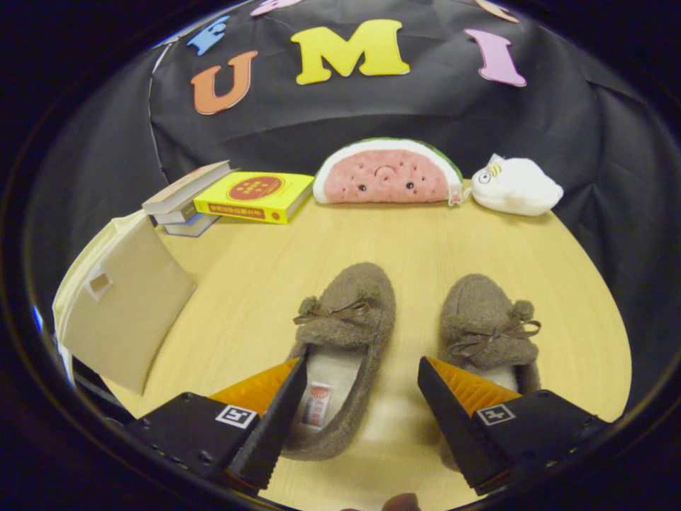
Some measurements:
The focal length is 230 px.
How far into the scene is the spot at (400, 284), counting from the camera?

0.281 metres

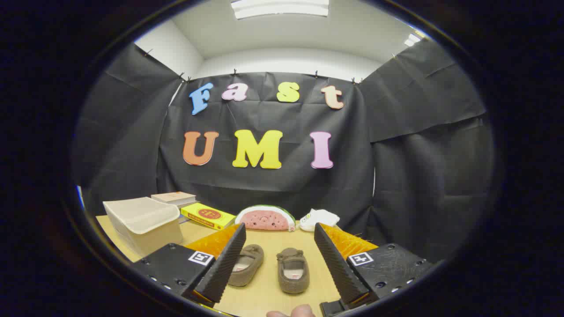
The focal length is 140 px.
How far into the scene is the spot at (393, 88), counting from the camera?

0.613 metres

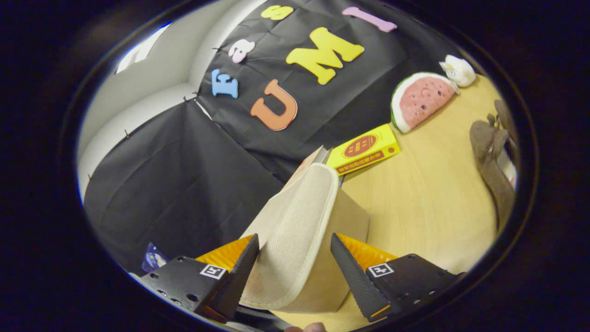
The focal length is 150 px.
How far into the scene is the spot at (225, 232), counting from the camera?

0.816 metres

